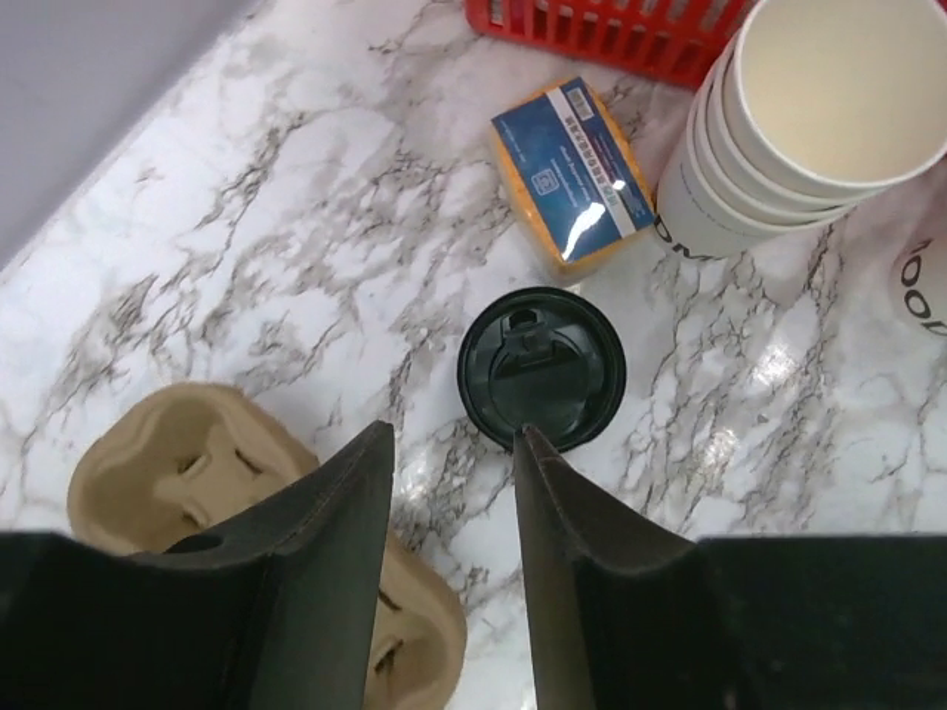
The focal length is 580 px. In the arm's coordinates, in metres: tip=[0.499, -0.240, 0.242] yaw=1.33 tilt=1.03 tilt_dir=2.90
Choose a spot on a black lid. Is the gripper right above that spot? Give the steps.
Black lid: at (539, 366)
Going straight down, the gripper lands at: (469, 445)
Gap right in the picture ≈ 0.041 m
Gap up in the picture ≈ 0.043 m
Picture right, in the arm's axes = (cos(yaw), sin(yaw)) = (cos(1.33), sin(1.33)) = (0.238, 0.971)
Picture up, in the arm's axes = (-sin(yaw), cos(yaw)) = (-0.971, 0.238)
Move = gap right * picture right + gap up * picture up = 0.041 * (0.238, 0.971) + 0.043 * (-0.971, 0.238) = (-0.032, 0.050) m
Goal = tip + move = (0.499, -0.240) + (-0.032, 0.050) = (0.467, -0.190) m
Length of the move = sqrt((-0.032)^2 + 0.050^2) = 0.059 m
Lined up (within 0.02 m)? 0.059 >= 0.02, so no
